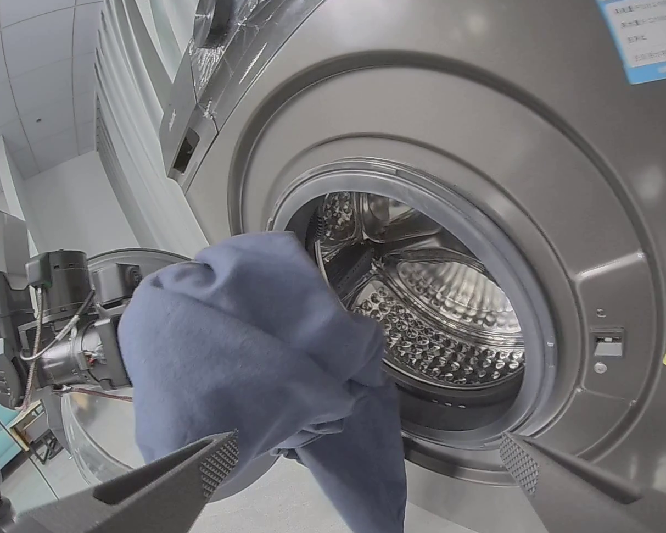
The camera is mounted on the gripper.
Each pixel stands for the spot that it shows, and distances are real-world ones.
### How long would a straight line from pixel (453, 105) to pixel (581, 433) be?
Approximately 250 mm.

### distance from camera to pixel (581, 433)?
Approximately 147 mm.

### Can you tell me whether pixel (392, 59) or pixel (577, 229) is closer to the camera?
Pixel (577, 229).

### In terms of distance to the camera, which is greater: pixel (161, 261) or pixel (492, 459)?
Pixel (161, 261).

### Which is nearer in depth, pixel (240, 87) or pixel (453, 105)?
Pixel (453, 105).

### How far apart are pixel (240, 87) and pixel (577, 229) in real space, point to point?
Approximately 272 mm.

